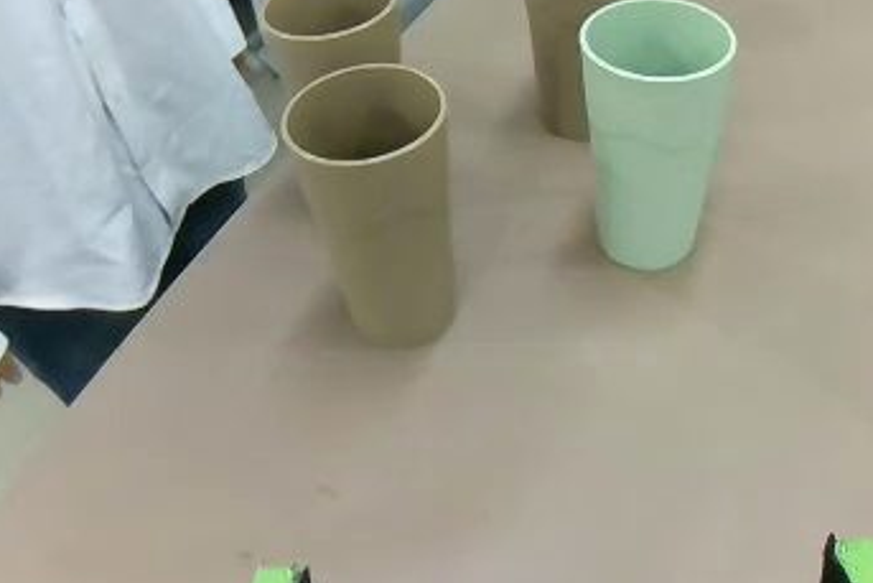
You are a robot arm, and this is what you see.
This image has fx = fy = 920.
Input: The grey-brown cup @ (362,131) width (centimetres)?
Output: Close to 7.3 centimetres.
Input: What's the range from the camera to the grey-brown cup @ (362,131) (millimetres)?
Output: 523 millimetres, roughly.
